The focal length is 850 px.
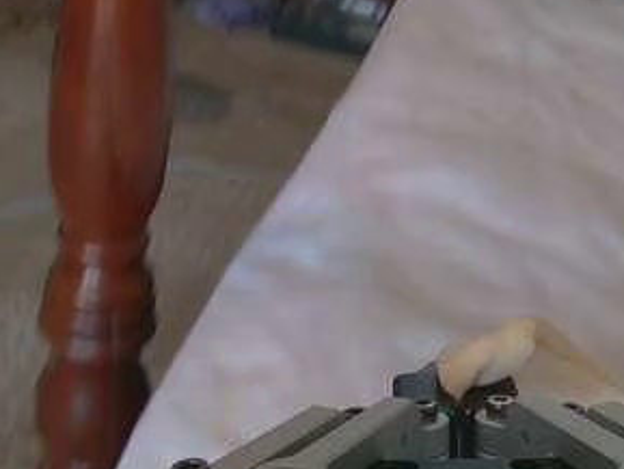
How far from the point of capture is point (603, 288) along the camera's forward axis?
25.29 inches

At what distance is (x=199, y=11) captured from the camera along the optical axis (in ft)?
9.660

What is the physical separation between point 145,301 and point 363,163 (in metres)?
0.230

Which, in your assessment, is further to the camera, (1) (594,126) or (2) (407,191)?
(1) (594,126)

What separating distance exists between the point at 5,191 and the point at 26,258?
249 mm

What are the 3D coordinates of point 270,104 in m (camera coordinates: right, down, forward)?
(-0.112, -0.371, 2.434)

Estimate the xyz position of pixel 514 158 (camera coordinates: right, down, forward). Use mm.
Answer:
(198, -74, 814)

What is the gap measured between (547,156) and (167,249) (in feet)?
3.368

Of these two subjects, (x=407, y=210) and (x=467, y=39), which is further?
(x=467, y=39)

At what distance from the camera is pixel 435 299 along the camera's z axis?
595 mm

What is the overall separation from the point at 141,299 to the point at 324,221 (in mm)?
203

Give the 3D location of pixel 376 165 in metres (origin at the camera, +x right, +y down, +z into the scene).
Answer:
(0.059, -0.062, 0.757)

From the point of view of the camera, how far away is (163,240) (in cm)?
174.6

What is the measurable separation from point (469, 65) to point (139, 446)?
2.442 ft

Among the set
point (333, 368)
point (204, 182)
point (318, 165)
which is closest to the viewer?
point (333, 368)

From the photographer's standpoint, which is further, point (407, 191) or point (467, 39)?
point (467, 39)

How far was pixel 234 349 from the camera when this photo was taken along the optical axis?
0.517m

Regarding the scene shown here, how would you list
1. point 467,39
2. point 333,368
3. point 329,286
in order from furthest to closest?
point 467,39 → point 329,286 → point 333,368

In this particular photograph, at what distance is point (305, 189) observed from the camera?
0.734 metres

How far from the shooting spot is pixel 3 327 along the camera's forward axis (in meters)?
1.433

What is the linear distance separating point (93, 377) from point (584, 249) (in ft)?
1.444

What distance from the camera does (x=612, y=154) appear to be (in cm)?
87.9

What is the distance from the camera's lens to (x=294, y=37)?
2945 mm
